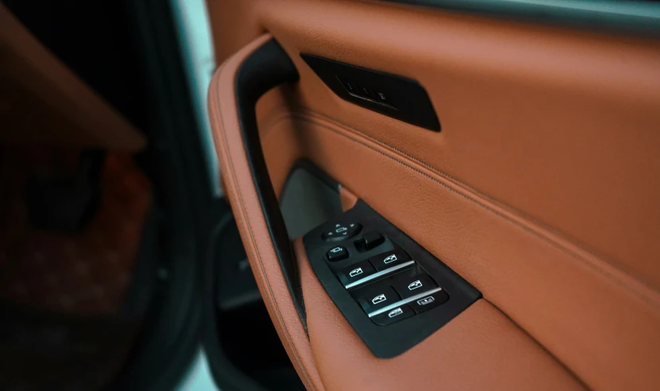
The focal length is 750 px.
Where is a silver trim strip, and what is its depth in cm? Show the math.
Position in the image: (404, 302)
Endpoints: (368, 315), (441, 288)
Span in pixels = sqrt((441 - 368)**2 + (315 - 288)**2) = 78 px
Actual span ~ 5.0 cm
Depth = focal length * actual span / span in pixels = 750 * 5.0 / 78 = 48.1 cm
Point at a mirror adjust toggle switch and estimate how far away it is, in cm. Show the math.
Position in the image: (341, 231)
Endpoints: (322, 237), (361, 226)
Span in pixels = sqrt((361 - 322)**2 + (237 - 226)**2) = 41 px
Actual span ~ 3.1 cm
Depth = focal length * actual span / span in pixels = 750 * 3.1 / 41 = 56.7 cm
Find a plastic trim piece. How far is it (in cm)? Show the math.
Position in the image: (246, 98)
Endpoints: (256, 51), (303, 323)
Span in pixels = sqrt((303 - 256)**2 + (323 - 51)**2) = 276 px
Actual span ~ 21.2 cm
Depth = focal length * actual span / span in pixels = 750 * 21.2 / 276 = 57.6 cm
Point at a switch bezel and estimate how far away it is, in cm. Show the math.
Position in the image: (423, 264)
Endpoints: (312, 230), (444, 324)
Span in pixels = sqrt((444 - 312)**2 + (324 - 230)**2) = 162 px
Actual span ~ 10.6 cm
Depth = focal length * actual span / span in pixels = 750 * 10.6 / 162 = 49.1 cm
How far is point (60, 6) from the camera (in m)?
0.73
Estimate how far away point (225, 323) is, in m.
0.76
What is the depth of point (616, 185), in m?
0.36
